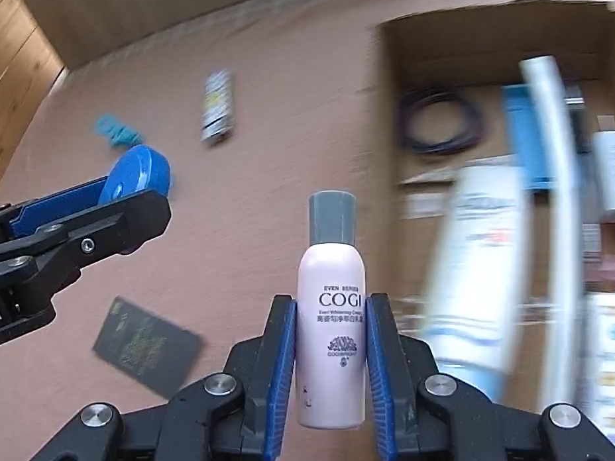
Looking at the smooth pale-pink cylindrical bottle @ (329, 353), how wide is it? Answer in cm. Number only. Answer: 1.9
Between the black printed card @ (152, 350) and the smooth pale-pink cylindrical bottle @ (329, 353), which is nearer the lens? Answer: smooth pale-pink cylindrical bottle
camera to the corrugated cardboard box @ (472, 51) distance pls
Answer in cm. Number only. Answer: 24.3
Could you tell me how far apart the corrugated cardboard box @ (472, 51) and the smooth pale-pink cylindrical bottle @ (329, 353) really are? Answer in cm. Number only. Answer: 21.7
